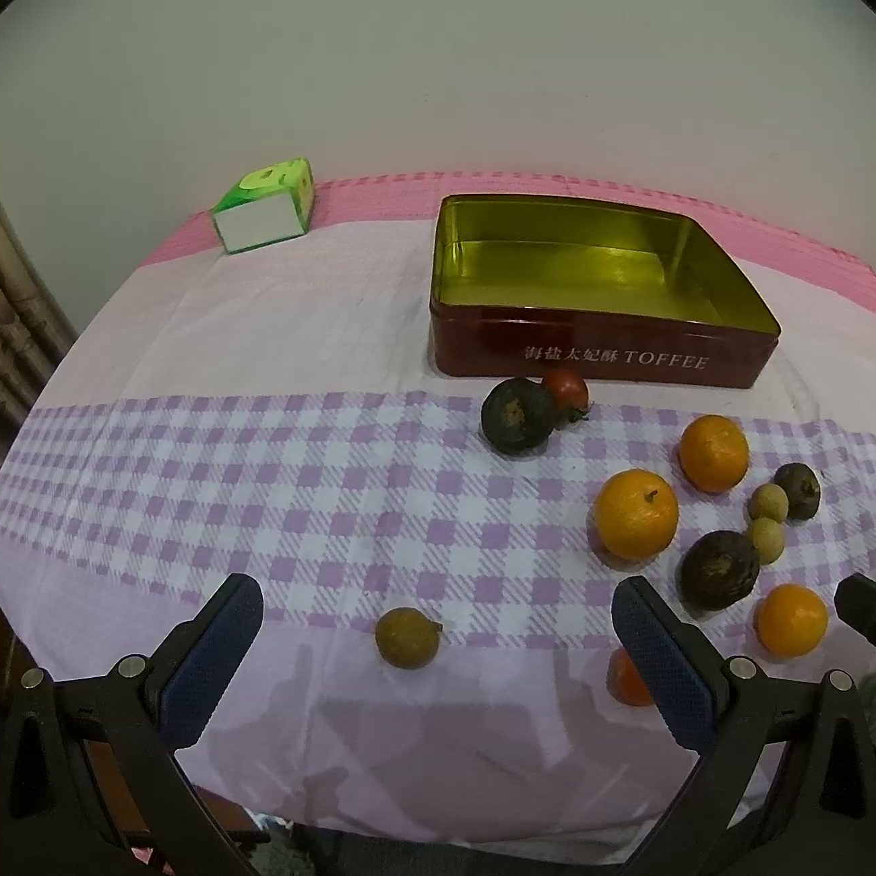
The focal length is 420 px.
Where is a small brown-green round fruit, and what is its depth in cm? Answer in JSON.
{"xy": [405, 637], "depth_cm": 15.1}
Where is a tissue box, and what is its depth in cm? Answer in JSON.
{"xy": [267, 208], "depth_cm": 35.4}
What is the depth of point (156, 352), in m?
0.299
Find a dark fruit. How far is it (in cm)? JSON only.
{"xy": [720, 567], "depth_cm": 14.8}
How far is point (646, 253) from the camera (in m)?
0.325
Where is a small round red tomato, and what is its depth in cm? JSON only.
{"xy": [562, 385], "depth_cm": 21.1}
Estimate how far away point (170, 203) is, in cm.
49.3
